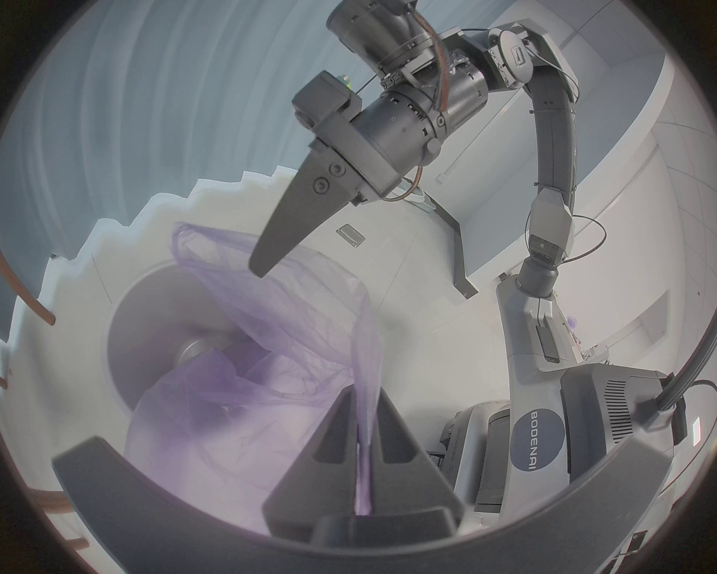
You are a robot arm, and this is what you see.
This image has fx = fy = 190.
<question>How far is the point at <462, 241> from where the picture was taken (millimeters)?</question>
<answer>1439 millimeters</answer>
<question>The point at <366, 240> and the point at <478, 135>: which of them is farther from the lens?</question>
<answer>The point at <478, 135></answer>
<question>Taking 2000 millimeters as the threshold, is the point at <468, 357> beyond it from the camera?</question>
<answer>Nope</answer>
<question>What's the range from the camera to the point at <238, 143> (millimeters)?</question>
<answer>494 millimeters</answer>
<question>What's the straight distance from the point at <478, 135> over to the point at <413, 208> (millimeters)?</question>
<answer>967 millimeters</answer>
<question>What's the straight distance from the point at <373, 210> over to the point at <238, 143> (millimeters)?</question>
<answer>778 millimeters</answer>
<question>Guess how far the point at <413, 208> is from the lens. I need it in millimeters.</question>
<answer>1460 millimeters</answer>
